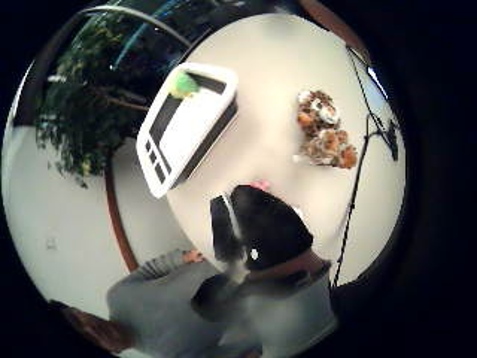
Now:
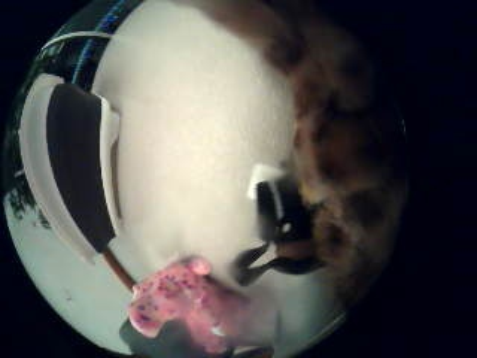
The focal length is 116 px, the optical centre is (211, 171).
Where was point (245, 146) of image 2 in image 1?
[292, 139]
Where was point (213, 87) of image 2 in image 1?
[286, 120]
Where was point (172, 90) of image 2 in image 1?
[271, 115]
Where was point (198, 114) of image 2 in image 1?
[280, 127]
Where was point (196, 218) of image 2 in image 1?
[270, 160]
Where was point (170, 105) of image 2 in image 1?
[270, 120]
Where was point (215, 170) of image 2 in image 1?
[282, 144]
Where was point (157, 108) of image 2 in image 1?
[263, 119]
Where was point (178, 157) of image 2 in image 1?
[270, 137]
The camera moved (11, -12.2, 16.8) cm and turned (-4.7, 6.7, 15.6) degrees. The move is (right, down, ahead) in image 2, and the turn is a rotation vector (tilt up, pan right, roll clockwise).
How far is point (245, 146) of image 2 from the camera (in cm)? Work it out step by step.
In image 1: (292, 139)
Lens distortion: too large to triangulate
Depth ≈ 7.2 cm
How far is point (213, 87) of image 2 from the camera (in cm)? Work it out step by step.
In image 1: (286, 120)
Lens distortion: too large to triangulate
Depth ≈ 7.1 cm
